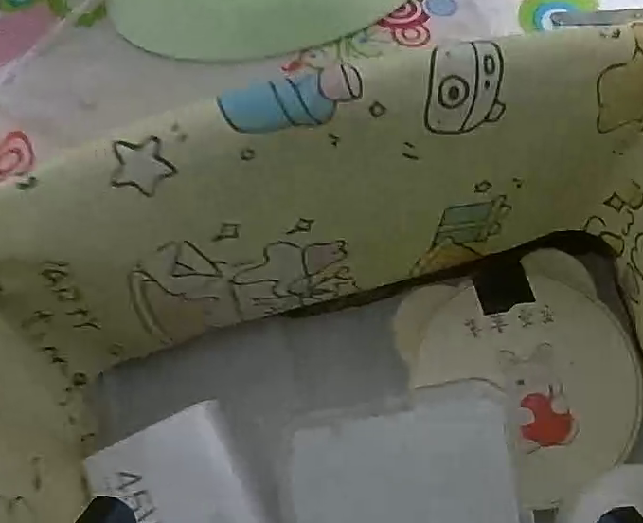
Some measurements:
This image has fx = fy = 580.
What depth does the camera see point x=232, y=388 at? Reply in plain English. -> Around 176 mm.
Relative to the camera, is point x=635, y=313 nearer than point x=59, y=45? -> Yes
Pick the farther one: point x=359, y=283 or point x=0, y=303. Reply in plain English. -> It would be point x=359, y=283.
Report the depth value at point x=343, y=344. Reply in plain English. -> Roughly 181 mm from the viewpoint.
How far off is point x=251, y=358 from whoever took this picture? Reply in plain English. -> 180 mm.
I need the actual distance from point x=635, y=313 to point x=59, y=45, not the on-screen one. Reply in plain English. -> Straight line: 297 mm.
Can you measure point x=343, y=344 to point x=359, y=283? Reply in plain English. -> Estimated: 25 mm.
